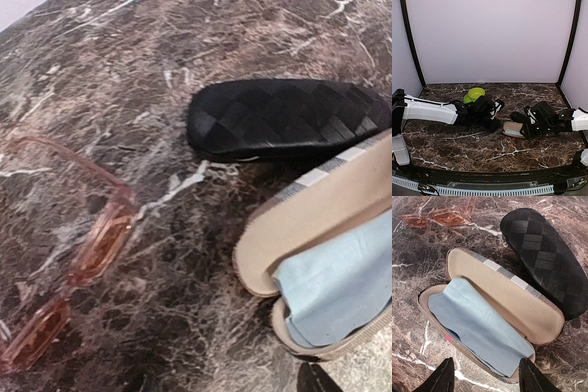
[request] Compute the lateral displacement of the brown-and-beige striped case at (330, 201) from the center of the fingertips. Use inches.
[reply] 2.4 inches right.
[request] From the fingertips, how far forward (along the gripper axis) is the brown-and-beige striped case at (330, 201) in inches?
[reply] About 4.1 inches.
